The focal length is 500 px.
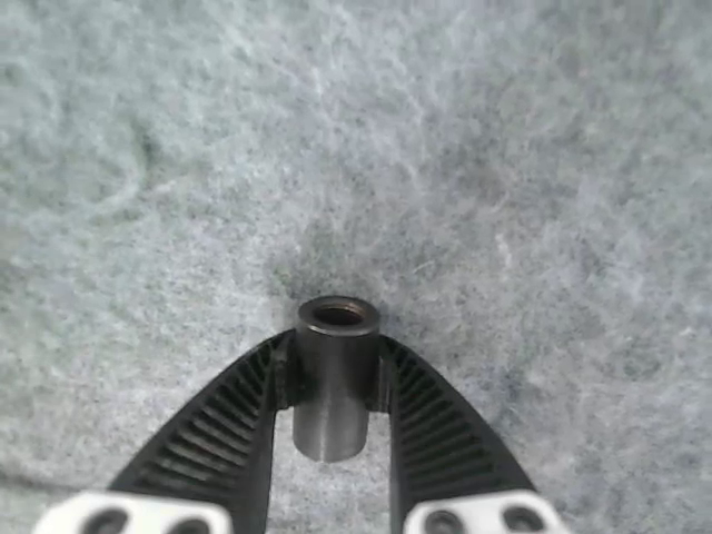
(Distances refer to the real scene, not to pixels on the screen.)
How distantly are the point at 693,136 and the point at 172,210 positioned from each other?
0.114m

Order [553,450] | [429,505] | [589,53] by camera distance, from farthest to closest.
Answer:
[553,450] → [589,53] → [429,505]

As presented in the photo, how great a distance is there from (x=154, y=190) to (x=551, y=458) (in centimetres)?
11.7

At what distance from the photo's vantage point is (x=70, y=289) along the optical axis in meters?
0.119

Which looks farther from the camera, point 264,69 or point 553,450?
point 553,450

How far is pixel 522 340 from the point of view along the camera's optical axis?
121 millimetres

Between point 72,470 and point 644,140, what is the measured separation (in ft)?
0.528

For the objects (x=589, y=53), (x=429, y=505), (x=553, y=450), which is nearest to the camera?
(x=429, y=505)

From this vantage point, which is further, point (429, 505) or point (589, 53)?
point (589, 53)

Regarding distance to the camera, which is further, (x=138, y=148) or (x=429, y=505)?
(x=138, y=148)

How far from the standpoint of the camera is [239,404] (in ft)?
0.319

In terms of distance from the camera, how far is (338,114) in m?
0.107

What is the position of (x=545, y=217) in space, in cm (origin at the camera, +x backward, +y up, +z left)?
(-11.2, 1.1, -4.0)

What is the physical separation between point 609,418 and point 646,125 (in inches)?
2.78

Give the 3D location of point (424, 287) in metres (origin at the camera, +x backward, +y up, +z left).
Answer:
(-0.118, -0.005, -0.014)

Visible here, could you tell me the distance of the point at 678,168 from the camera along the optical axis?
10.8 cm

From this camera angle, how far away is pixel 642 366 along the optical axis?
122mm

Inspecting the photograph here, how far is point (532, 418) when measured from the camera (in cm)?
12.6

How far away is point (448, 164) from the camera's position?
4.30 inches

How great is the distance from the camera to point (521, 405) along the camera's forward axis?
12.6 cm

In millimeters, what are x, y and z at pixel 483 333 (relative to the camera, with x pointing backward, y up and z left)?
(-121, -16, -28)

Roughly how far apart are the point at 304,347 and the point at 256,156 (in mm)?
43

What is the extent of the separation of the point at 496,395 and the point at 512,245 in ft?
0.127
